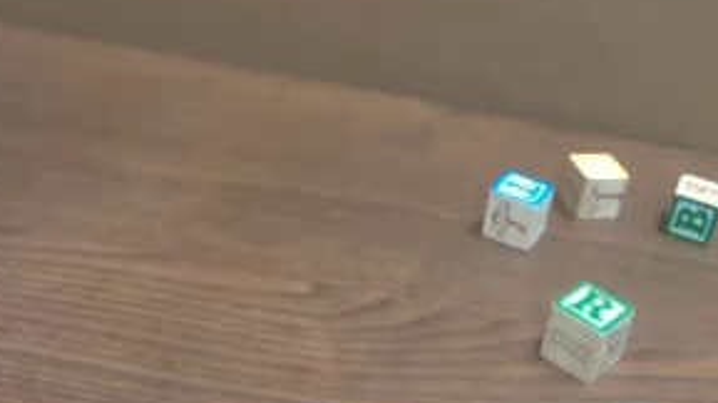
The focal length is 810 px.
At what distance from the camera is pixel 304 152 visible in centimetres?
52.8

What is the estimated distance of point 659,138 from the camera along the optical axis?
59.7cm

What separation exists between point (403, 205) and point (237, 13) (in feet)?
0.812

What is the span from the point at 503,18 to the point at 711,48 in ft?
0.505

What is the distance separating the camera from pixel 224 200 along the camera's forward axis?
0.472 meters

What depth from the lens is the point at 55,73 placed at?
598 mm

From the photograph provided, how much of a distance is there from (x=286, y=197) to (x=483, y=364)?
168mm

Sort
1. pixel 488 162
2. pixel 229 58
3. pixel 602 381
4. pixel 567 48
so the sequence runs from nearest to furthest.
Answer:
pixel 602 381 < pixel 488 162 < pixel 567 48 < pixel 229 58

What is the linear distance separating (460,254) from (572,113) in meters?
0.220

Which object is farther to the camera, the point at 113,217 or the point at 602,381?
the point at 113,217

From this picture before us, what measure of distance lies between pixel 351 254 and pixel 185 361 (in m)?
0.112

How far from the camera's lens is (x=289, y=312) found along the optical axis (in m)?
0.390

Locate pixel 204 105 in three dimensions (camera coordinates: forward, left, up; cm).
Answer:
(57.6, 10.1, 6.5)

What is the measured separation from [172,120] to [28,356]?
22.8 cm

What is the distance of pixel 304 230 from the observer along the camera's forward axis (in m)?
0.450

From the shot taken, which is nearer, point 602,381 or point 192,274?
point 602,381

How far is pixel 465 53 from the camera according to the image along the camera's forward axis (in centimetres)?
60.9

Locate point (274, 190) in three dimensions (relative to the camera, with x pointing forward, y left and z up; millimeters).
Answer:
(485, 47, 6)

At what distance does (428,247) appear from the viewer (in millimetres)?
445

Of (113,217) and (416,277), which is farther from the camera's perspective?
(113,217)

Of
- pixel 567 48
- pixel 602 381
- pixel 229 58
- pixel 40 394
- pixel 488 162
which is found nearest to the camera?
pixel 40 394

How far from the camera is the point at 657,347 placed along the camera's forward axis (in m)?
0.384

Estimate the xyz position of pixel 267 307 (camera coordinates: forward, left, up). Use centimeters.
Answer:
(39.2, 4.1, -5.0)
